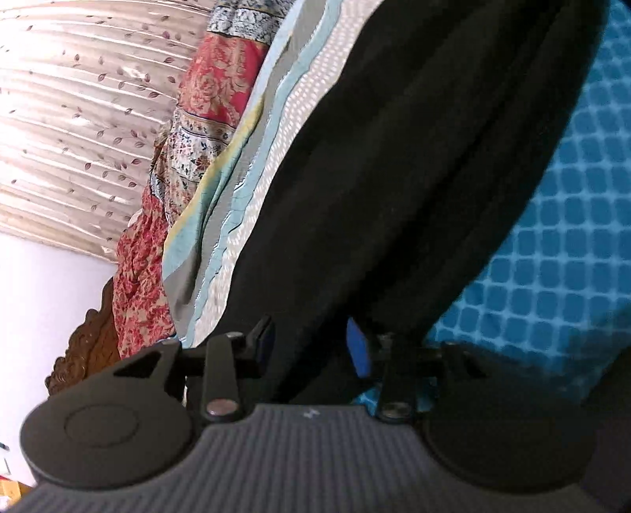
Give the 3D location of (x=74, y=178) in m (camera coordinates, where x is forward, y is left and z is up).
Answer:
(1.165, 1.260, 0.392)

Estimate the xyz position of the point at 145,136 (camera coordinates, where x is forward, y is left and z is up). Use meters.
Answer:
(1.159, 0.774, 0.546)

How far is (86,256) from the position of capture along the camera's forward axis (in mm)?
1430

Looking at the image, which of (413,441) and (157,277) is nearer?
(413,441)

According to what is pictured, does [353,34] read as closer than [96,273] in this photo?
Yes

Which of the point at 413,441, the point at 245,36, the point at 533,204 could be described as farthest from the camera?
the point at 245,36

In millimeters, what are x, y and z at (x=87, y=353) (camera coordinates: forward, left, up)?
(985, 1000, -457)

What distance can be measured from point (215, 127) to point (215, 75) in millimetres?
130

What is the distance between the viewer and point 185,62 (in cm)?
102.0

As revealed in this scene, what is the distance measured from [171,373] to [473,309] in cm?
10.9

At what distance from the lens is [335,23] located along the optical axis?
0.927 feet

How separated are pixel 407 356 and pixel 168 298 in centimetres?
99.7

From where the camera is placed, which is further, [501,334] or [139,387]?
[501,334]

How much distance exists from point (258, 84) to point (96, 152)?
113.7 centimetres

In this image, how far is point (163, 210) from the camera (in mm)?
997

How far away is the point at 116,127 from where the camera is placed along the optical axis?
107.7cm

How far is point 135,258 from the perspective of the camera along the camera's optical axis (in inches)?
45.10

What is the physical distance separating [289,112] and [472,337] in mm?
328

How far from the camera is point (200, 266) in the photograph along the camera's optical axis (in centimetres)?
78.7

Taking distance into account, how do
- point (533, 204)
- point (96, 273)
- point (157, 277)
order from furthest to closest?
point (96, 273) → point (157, 277) → point (533, 204)

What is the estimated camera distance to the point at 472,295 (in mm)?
104

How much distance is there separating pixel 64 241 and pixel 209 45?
59.66 inches

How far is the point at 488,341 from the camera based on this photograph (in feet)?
0.310
